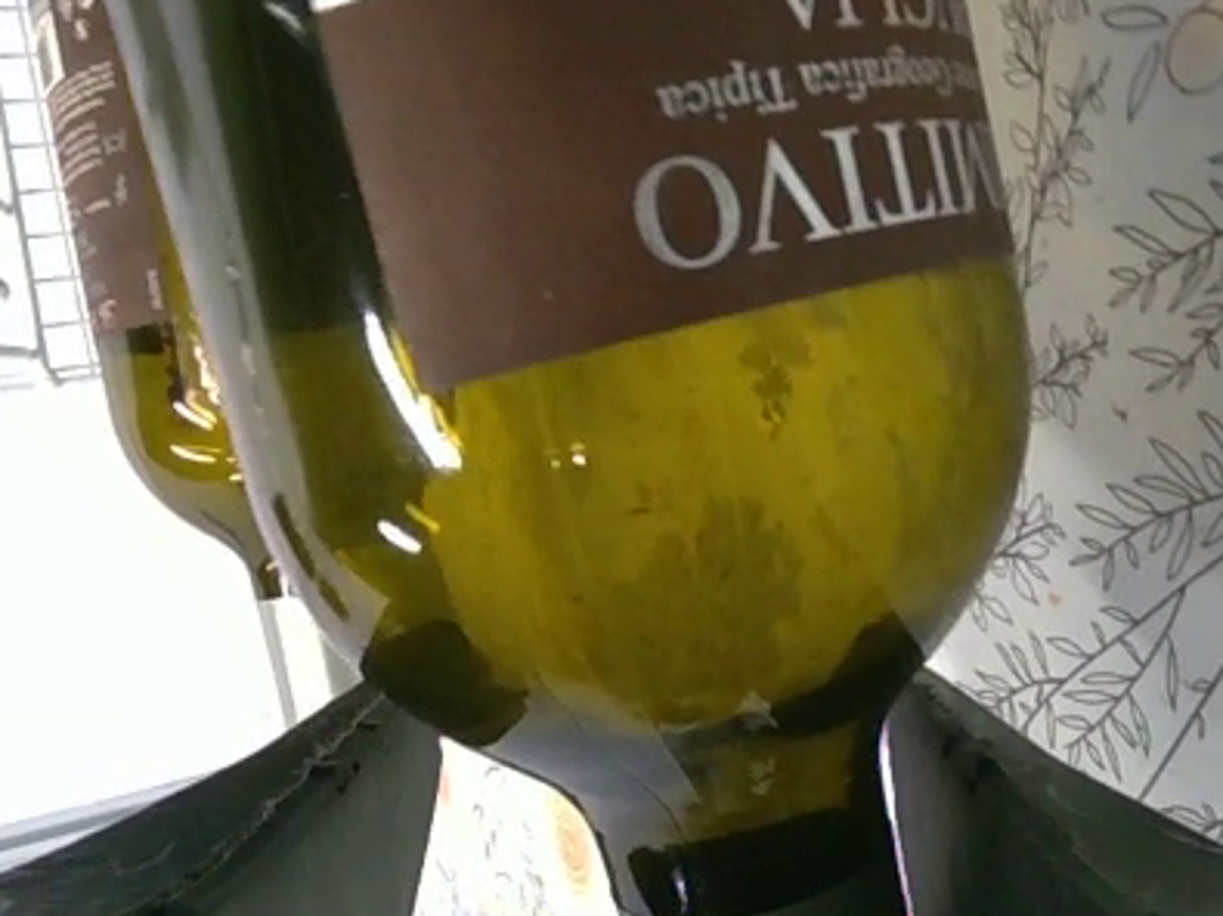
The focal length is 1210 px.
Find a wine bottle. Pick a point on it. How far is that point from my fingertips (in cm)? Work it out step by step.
Where the fingertips would meet: at (660, 679), depth ≈ 14.9 cm
Wine bottle: at (626, 400), depth ≈ 8.9 cm
Forward = object depth − fingertip depth = 8.9 − 14.9 = -6.0 cm
Right of the fingertips ≈ -0.2 cm
Down from the fingertips ≈ -2.8 cm
Straight-line distance = √(forward² + right² + down²) = √((-6.0)² + (-0.2)² + (-2.8)²) = 6.6 cm
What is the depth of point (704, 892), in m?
0.108
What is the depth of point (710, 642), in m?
0.095
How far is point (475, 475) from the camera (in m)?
0.092
